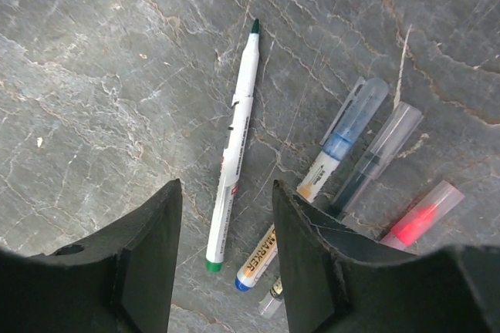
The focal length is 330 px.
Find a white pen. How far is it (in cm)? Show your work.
Location: (242, 98)
Opposite edges: (212, 271), (257, 19)
Apparent size = √((257 − 212)² + (271 − 19)²) = 256 px
True size ≈ 13.4 cm
Depth = focal length × true size / apparent size = 330 × 13.4 / 256 = 17.3 cm
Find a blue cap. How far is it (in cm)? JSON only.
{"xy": [240, 286], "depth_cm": 18.7}
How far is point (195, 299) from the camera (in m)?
0.203
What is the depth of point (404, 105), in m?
0.160
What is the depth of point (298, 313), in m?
0.088
